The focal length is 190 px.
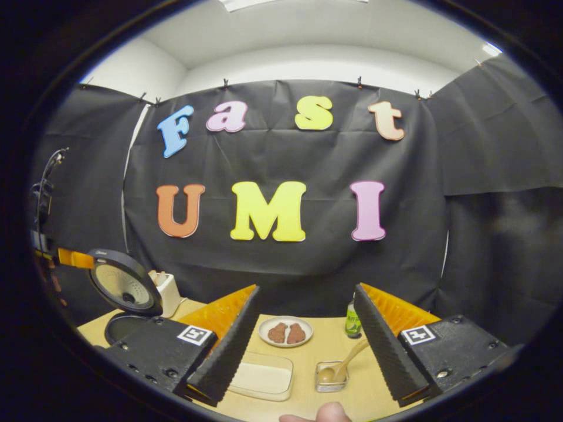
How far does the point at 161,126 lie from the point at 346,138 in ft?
3.635

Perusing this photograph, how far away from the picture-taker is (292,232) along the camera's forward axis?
85.5 centimetres

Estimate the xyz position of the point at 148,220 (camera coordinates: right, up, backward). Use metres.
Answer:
(-0.748, -0.052, -0.861)

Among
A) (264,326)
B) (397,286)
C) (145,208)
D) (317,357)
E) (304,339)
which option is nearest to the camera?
(317,357)

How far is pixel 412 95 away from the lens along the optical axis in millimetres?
815

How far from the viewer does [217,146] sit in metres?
0.913

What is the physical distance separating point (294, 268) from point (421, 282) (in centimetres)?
67.7

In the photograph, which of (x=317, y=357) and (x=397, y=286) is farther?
(x=397, y=286)

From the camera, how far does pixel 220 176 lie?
0.904m

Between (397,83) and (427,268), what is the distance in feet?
4.636

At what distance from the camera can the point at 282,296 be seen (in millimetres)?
826

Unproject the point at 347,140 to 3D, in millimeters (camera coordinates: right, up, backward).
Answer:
(319, 406, -845)

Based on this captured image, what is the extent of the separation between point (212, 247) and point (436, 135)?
1449 mm

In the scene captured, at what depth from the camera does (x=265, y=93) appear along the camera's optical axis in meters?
0.901

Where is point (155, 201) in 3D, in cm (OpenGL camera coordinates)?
(-70.6, 5.9, -88.1)

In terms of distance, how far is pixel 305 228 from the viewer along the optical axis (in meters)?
0.849

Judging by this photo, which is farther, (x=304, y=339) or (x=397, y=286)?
(x=397, y=286)

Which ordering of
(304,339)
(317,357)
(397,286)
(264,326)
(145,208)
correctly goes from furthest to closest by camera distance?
(145,208) > (397,286) > (264,326) > (304,339) > (317,357)

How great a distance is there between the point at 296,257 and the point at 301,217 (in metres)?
0.211

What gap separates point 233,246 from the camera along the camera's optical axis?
87.4 cm

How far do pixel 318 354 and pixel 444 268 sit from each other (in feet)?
2.582

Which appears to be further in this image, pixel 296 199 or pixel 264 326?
pixel 296 199

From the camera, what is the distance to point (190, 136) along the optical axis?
0.915m
